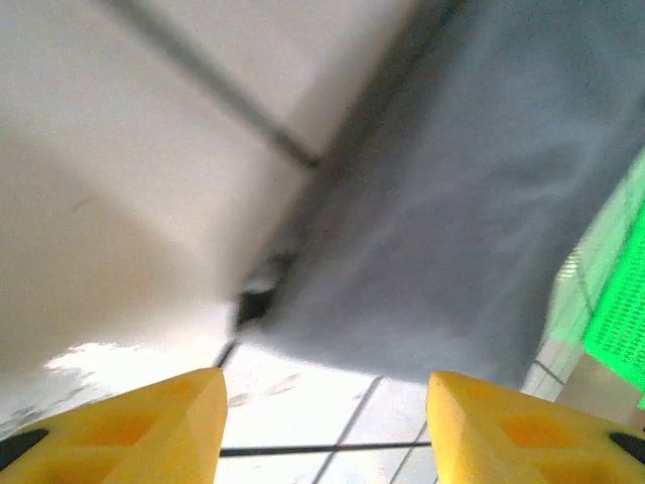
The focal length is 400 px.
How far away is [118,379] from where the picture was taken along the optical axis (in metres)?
0.102

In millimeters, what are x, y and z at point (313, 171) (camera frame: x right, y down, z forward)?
(-2, -21, 118)

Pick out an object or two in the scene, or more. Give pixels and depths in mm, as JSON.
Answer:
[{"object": "green basket", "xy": [620, 303], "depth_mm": 508}, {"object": "t-shirt", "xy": [474, 222], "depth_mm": 160}]

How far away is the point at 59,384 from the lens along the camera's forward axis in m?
0.092

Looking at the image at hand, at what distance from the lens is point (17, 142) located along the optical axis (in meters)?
0.070

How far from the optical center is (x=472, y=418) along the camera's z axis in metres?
0.069

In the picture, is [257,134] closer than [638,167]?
Yes

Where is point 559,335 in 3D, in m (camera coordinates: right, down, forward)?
(0.276, 0.105, 0.456)

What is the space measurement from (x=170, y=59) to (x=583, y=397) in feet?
2.741

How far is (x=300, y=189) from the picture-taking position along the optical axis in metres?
0.117

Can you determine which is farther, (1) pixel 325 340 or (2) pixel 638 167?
(2) pixel 638 167

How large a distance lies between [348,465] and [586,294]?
0.396 m

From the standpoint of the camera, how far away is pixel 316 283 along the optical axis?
0.118 meters

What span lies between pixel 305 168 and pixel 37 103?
65 millimetres

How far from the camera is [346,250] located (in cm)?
11.6

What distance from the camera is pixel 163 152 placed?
0.287ft

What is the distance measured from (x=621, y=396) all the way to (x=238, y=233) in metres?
0.806

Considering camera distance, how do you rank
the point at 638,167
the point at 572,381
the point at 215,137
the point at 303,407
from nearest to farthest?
the point at 215,137
the point at 303,407
the point at 638,167
the point at 572,381
